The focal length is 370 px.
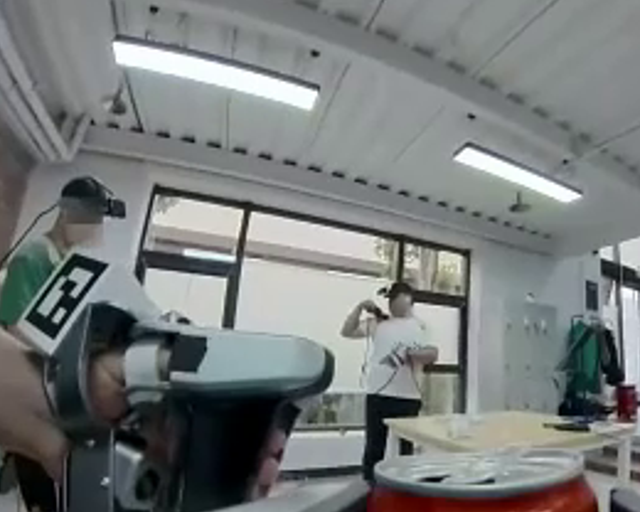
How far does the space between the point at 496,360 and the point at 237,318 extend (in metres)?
2.730

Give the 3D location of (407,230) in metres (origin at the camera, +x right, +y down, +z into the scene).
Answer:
(0.994, -0.318, 4.369)

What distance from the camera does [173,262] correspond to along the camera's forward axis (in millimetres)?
3969

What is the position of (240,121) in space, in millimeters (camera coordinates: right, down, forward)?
(-697, -1094, 3289)

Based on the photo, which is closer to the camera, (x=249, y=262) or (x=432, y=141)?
(x=432, y=141)

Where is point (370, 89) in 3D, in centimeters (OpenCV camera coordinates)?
(28.8, -116.8, 261.3)

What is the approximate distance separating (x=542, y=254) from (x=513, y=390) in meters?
2.089

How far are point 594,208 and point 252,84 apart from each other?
3552 millimetres

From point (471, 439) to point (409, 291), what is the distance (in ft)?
4.697

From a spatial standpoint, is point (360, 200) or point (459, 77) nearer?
point (459, 77)

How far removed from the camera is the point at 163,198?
4053 mm

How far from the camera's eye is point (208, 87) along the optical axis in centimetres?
291.4

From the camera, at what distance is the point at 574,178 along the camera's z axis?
2.904 m

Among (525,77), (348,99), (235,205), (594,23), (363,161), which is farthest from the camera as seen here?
(235,205)

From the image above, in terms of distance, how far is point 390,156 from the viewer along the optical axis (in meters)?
3.412

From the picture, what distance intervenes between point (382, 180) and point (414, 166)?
46.1cm

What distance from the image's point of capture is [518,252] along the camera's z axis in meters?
4.370

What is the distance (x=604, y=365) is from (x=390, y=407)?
3.486m

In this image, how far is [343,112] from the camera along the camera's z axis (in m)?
2.934

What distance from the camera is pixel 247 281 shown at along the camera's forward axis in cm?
408.5

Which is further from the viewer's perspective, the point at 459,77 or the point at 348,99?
the point at 348,99

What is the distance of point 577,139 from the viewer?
94.27 inches

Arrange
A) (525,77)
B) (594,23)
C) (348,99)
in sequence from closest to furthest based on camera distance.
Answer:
1. (594,23)
2. (525,77)
3. (348,99)
